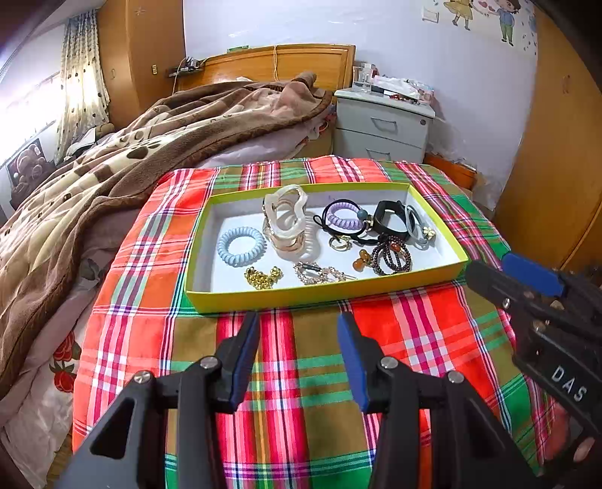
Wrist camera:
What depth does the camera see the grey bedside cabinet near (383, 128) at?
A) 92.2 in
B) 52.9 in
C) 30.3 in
C)
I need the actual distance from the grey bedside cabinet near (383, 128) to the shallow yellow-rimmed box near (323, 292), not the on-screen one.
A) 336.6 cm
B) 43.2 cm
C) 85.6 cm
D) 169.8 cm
C)
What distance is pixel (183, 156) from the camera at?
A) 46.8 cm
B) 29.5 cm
A)
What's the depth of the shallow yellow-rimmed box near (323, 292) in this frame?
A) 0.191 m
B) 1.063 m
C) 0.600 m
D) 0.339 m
A)
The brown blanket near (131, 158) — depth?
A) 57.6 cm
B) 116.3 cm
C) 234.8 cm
A)
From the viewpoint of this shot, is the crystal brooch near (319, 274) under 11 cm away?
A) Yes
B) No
B)
